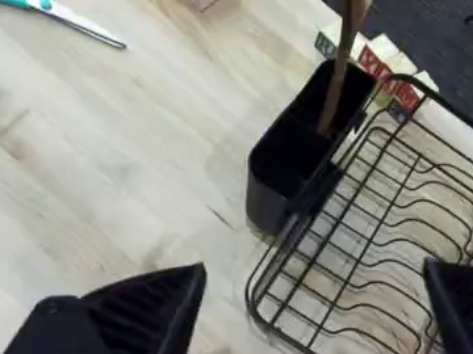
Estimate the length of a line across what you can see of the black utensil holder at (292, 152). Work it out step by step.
True size: about 17.5 cm
Opposite edges: (253, 222), (363, 72)
Apparent size = sqrt((363 - 253)^2 + (222 - 72)^2) = 186 px
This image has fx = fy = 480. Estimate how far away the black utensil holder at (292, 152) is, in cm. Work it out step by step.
Distance from the camera = focal length * true size / apparent size = 480 * 17.5 / 186 = 45.2 cm
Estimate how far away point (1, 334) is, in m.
0.41
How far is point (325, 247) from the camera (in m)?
0.52
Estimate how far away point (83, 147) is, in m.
0.48
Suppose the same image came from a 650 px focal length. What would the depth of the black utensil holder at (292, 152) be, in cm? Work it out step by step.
Distance from the camera = focal length * true size / apparent size = 650 * 17.5 / 186 = 61.2 cm
